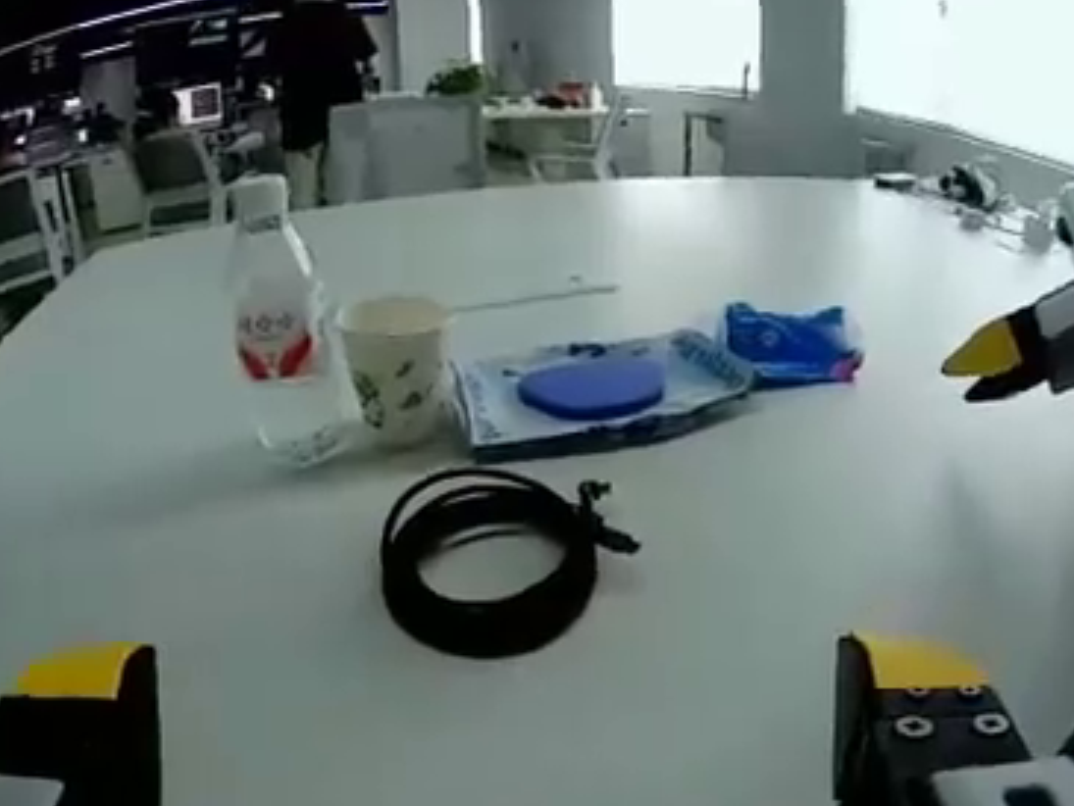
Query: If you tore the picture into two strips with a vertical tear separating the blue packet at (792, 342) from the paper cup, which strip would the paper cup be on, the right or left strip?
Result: left
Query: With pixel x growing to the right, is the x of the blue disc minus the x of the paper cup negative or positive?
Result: positive
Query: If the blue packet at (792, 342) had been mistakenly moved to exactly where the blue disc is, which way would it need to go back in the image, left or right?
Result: right
